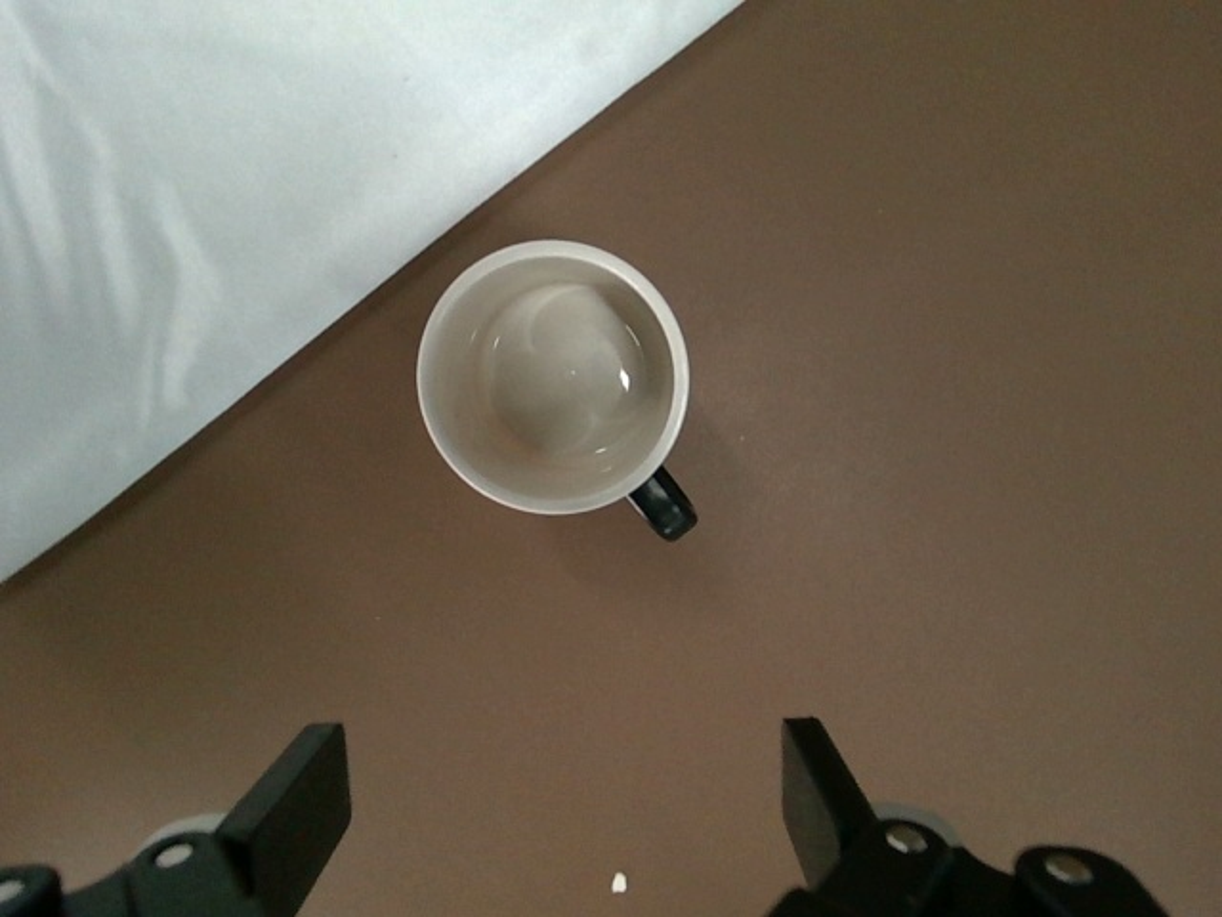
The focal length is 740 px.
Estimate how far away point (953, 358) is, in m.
0.336
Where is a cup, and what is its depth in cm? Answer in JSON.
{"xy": [554, 352], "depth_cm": 33.8}
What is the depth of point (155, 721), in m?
0.366
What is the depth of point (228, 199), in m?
0.331
